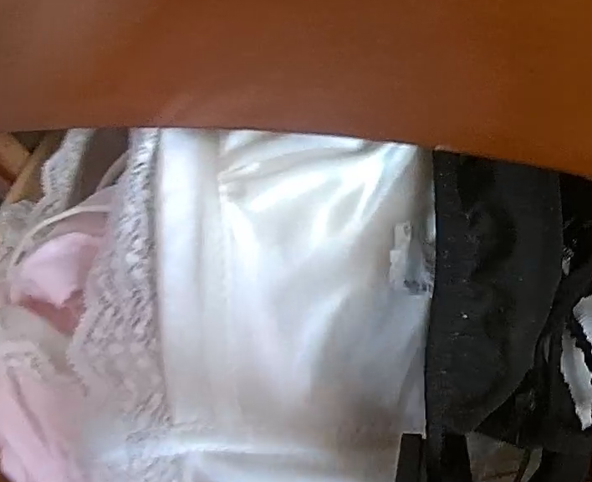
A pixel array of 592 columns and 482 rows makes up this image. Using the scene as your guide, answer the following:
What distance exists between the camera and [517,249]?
120mm

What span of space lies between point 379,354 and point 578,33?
0.093 meters

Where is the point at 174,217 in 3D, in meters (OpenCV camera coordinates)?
(-0.031, -0.006, 0.128)

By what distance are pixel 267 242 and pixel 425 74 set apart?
0.197ft

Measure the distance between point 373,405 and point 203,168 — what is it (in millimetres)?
76

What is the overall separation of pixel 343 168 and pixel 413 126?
0.111 ft

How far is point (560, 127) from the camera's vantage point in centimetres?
7.8

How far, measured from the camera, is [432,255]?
0.130m

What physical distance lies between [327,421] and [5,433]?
105 mm

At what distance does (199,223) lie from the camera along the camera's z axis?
0.128 m

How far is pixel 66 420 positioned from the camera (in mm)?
130

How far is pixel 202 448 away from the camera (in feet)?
0.381

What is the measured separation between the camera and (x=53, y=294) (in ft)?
0.438

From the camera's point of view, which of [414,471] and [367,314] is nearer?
[414,471]

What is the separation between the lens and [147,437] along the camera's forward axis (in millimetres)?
114

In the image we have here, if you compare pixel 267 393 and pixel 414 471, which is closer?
pixel 414 471

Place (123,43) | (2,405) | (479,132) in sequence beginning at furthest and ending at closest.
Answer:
1. (2,405)
2. (123,43)
3. (479,132)

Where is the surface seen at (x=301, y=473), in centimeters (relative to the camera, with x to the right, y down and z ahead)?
(-0.1, 5.8, 12.1)

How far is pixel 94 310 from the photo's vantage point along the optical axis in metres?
0.122

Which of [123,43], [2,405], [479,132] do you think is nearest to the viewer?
[479,132]

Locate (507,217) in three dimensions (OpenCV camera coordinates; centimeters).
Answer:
(5.2, -0.7, 12.1)

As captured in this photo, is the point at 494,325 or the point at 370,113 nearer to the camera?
the point at 370,113

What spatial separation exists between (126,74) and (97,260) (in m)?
0.048
